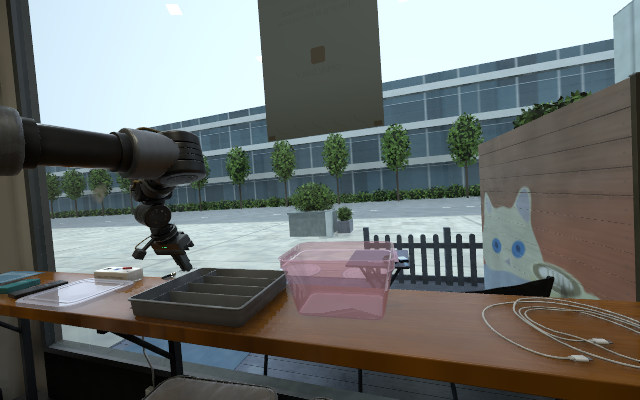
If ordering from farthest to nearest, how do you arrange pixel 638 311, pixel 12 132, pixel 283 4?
pixel 283 4 → pixel 638 311 → pixel 12 132

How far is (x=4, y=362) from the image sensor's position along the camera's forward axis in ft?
4.461

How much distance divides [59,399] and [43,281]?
84.8cm

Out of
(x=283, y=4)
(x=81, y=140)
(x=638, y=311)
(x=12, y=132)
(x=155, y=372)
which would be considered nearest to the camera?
(x=12, y=132)

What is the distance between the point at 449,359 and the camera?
1.370 ft

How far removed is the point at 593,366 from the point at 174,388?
3.400ft

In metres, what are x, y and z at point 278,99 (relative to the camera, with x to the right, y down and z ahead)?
(-0.151, -0.365, 0.888)

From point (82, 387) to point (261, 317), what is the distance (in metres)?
1.462

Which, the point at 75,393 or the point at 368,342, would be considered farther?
the point at 75,393

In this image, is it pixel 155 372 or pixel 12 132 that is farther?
pixel 155 372

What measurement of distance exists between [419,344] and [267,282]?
1.478ft

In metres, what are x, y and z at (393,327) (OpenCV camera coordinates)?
(0.157, 0.273, 0.524)

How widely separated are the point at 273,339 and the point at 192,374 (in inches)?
33.37

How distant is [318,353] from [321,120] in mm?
681

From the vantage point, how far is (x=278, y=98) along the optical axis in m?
0.888

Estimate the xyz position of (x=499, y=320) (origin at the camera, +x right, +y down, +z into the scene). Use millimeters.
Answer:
(384, 258, 524)

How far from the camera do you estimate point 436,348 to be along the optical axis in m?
0.448

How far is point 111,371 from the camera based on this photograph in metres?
1.208

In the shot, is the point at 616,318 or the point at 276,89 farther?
the point at 276,89

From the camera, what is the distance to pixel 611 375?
362mm

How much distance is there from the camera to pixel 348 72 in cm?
80.9

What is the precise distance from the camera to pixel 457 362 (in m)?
0.412

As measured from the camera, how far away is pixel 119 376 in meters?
1.192
